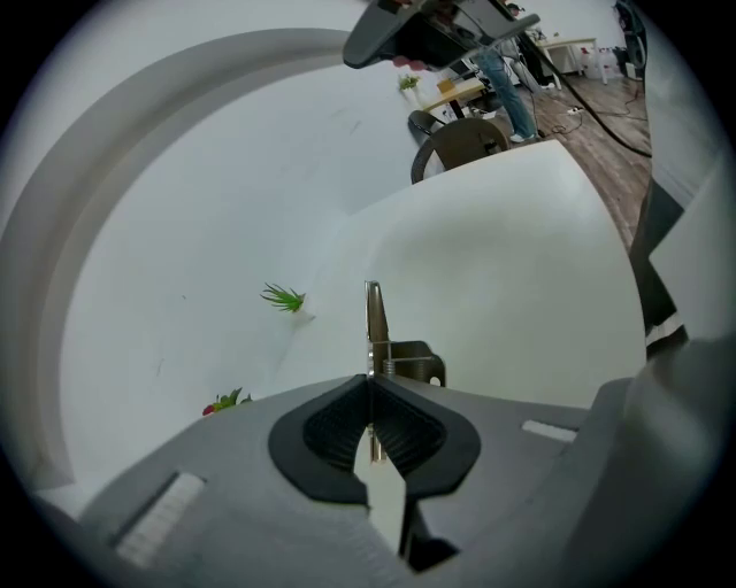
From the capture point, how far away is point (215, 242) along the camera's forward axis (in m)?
0.33

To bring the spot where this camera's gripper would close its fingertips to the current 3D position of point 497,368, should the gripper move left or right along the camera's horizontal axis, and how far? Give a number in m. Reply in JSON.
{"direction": "right", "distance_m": 0.115}

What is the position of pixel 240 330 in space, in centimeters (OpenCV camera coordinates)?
(-31.6, 9.6, 37.0)

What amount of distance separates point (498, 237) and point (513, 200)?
78mm

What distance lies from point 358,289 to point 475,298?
21.8cm

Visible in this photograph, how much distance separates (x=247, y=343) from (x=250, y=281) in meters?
0.16

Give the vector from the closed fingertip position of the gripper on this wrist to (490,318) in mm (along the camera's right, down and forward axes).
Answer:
(123, -25, 53)

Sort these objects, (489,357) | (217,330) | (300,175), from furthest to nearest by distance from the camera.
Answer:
(300,175), (217,330), (489,357)

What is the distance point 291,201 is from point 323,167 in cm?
20.1

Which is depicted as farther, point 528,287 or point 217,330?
point 217,330

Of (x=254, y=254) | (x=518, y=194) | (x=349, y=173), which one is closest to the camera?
(x=518, y=194)

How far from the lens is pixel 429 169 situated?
3.301ft

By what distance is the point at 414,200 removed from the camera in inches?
14.47

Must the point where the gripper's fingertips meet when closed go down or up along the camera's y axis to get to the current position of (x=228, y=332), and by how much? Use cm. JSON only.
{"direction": "down", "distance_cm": 4.5}

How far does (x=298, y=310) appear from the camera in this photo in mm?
388

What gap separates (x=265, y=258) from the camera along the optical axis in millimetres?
413

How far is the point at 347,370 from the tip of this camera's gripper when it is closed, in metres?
0.17

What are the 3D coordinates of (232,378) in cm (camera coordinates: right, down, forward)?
(-34.0, 21.8, 34.4)

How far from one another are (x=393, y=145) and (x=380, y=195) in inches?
17.11

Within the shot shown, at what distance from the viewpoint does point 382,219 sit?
0.42 meters

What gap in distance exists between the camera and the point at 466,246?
0.733 ft

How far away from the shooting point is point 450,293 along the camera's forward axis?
0.686 feet

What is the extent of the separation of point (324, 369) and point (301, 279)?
0.927 feet

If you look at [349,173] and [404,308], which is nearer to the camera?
[404,308]

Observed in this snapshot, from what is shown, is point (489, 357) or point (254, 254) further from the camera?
point (254, 254)

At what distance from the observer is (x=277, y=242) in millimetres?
436

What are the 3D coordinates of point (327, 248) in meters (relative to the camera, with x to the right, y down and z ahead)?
(-0.133, -0.140, 0.544)
